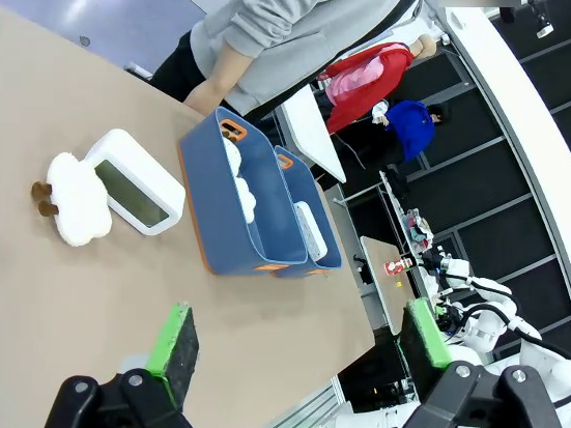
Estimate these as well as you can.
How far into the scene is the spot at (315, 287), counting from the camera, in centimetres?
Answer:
92.0
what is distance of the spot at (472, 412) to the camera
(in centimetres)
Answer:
9.0
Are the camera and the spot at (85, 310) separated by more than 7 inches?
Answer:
yes
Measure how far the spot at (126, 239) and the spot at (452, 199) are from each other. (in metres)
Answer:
4.577
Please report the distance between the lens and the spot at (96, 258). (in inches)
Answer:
15.6
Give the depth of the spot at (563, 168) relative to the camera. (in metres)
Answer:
3.510
